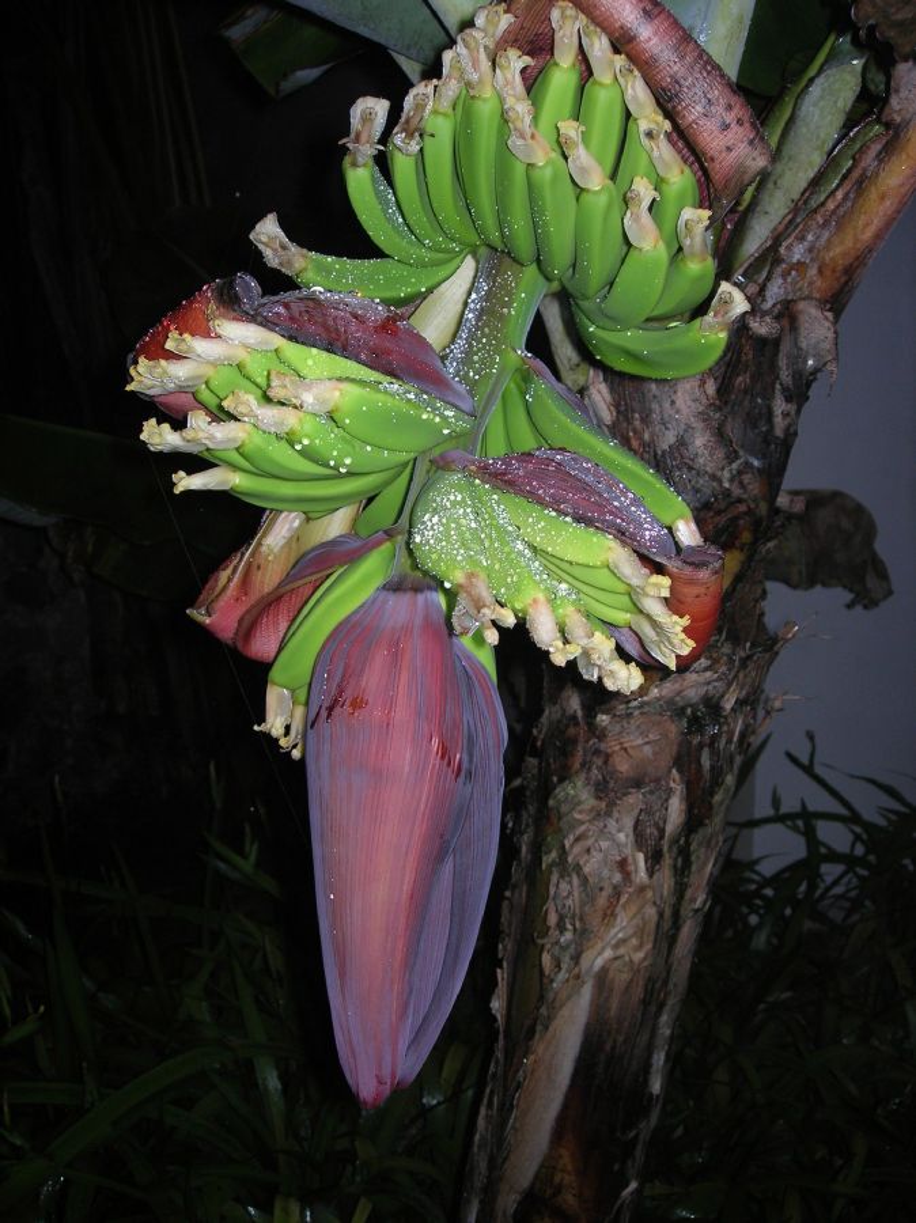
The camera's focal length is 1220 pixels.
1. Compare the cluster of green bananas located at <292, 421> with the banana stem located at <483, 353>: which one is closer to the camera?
the cluster of green bananas
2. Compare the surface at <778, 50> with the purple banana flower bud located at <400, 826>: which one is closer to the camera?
the purple banana flower bud located at <400, 826>
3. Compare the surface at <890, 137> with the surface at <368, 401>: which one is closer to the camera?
the surface at <368, 401>
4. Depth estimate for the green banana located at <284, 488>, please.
619 millimeters
